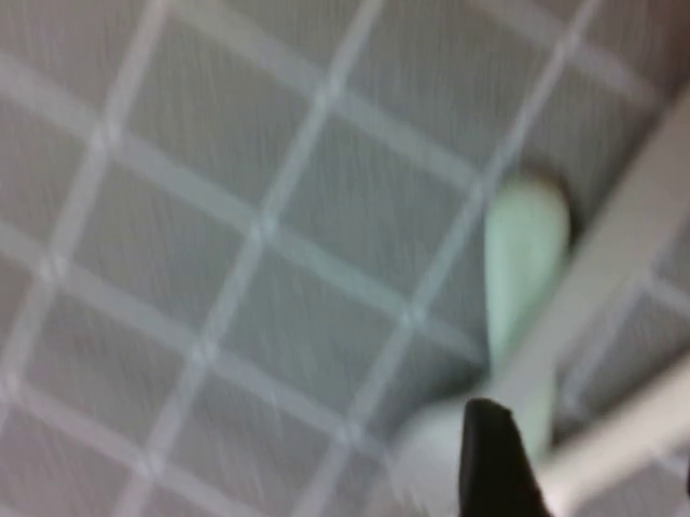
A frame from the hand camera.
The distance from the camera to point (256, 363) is 20 centimetres.
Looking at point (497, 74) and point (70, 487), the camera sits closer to point (497, 74).
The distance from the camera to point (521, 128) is 18 centimetres.
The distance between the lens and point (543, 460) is 19 centimetres.
